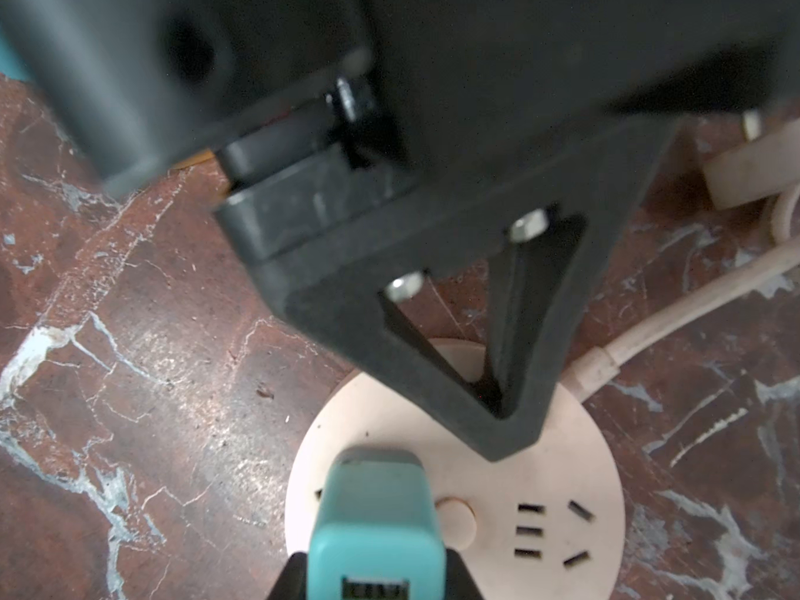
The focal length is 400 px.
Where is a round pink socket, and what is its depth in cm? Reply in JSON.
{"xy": [551, 534], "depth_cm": 11.7}
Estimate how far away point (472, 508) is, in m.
0.117
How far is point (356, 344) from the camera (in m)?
0.068
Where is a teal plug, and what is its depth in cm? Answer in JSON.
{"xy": [371, 509], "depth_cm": 8.1}
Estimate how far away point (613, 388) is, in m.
0.143
